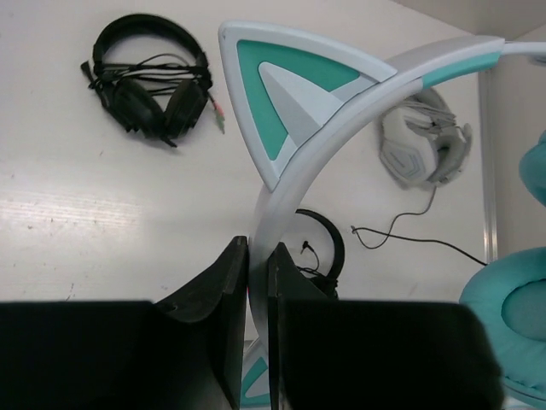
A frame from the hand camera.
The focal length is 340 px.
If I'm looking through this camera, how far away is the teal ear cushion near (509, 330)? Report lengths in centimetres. It's roughly 15.6 centimetres from the lens.
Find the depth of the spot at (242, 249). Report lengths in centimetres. The camera is 12.6 centimetres from the spot at (242, 249).
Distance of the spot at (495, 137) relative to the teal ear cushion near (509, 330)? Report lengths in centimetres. Straight line: 86.6 centimetres.
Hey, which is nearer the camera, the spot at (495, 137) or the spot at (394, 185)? The spot at (394, 185), by the look of it.
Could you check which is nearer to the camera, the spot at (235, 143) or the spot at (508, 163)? Pretty sure it's the spot at (235, 143).
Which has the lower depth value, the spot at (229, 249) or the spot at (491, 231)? The spot at (229, 249) is the nearer one.
